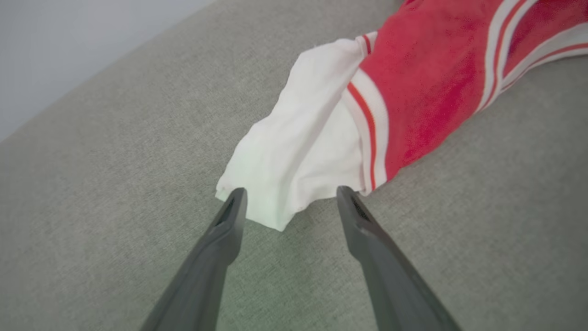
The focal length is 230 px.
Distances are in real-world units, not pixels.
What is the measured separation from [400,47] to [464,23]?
45 mm

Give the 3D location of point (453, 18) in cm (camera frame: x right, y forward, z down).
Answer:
(9.5, 12.9, -8.4)

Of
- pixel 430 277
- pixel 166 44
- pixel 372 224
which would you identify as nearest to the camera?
pixel 372 224

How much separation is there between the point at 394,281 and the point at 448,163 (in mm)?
120

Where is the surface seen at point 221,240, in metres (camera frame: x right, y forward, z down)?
(-0.023, 0.074, 0.027)

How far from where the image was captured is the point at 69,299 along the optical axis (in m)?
0.154

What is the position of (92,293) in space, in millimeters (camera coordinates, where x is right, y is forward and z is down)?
(-141, 152, 95)

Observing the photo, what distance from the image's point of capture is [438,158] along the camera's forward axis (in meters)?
0.151

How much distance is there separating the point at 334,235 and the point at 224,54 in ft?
0.623

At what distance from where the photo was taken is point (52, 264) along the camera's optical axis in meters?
0.166

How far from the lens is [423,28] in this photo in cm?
12.7

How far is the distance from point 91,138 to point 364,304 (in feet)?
0.855

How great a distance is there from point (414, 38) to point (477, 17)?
0.046 metres

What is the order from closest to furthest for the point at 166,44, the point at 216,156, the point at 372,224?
the point at 372,224 < the point at 216,156 < the point at 166,44

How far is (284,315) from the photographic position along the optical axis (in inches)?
5.22

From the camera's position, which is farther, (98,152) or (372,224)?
(98,152)

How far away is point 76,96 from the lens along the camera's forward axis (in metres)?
0.227

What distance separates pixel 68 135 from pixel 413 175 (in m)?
0.304

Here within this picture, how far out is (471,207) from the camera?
140 mm

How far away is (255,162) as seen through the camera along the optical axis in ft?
0.450

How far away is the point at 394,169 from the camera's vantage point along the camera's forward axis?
0.134 m

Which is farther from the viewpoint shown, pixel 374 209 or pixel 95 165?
pixel 95 165

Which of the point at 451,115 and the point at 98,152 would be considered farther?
the point at 98,152
